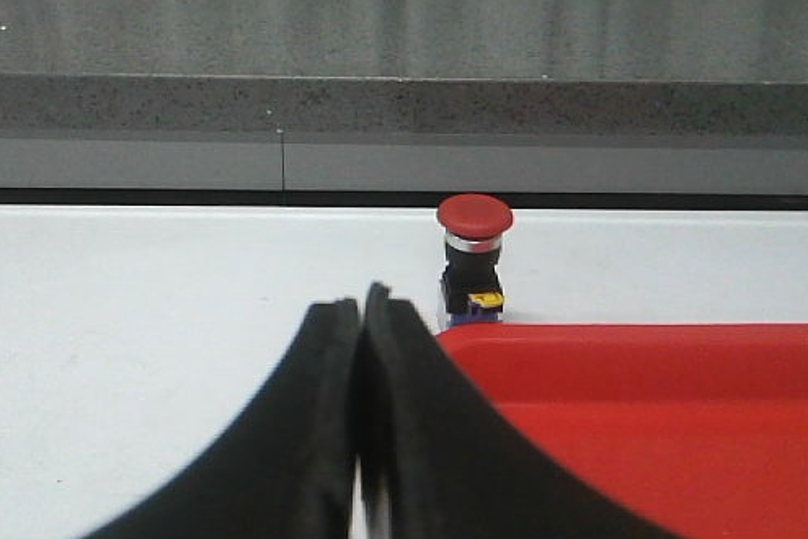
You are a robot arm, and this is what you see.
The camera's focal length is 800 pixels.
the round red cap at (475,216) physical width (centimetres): 3.6
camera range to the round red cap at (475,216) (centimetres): 39.7
